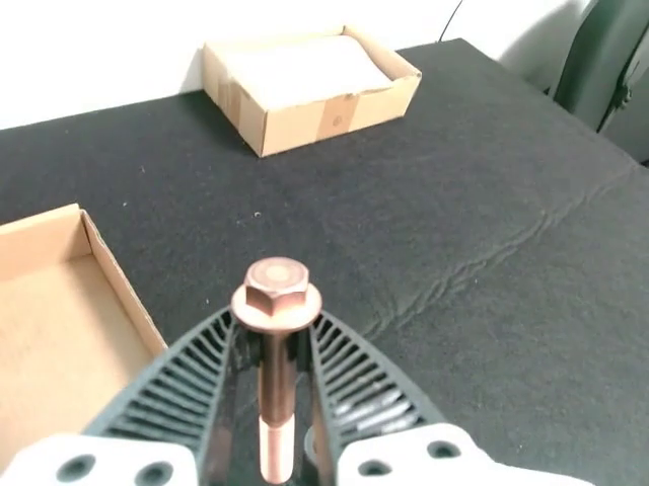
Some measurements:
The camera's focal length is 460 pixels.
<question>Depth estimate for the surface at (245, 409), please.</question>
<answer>0.272 m.</answer>
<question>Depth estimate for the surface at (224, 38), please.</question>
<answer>0.476 m.</answer>
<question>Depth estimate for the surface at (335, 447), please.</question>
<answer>0.078 m.</answer>
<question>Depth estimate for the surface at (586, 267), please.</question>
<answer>0.376 m.</answer>
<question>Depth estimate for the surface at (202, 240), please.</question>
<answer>0.357 m.</answer>
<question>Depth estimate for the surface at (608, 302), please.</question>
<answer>0.354 m.</answer>
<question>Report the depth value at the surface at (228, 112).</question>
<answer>0.468 m.</answer>
